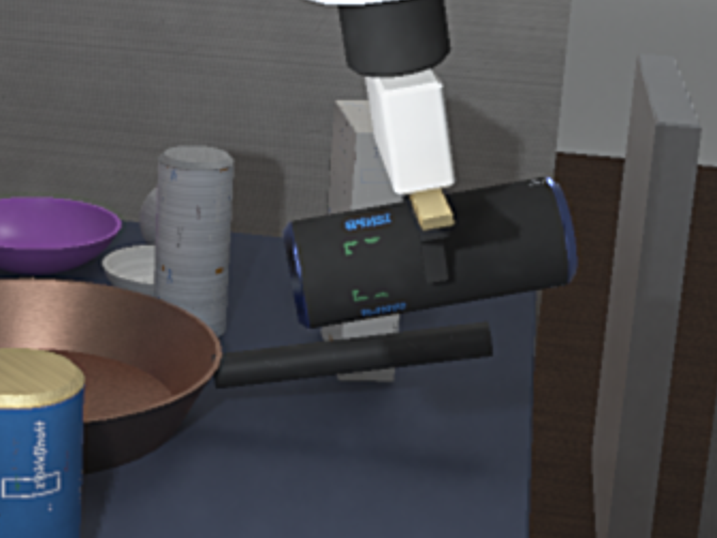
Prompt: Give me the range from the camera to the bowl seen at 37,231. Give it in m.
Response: 1.304 m

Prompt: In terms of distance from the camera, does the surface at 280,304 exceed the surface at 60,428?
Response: Yes

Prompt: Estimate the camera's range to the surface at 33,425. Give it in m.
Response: 0.725 m

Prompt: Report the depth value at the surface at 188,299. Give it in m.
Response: 1.107 m

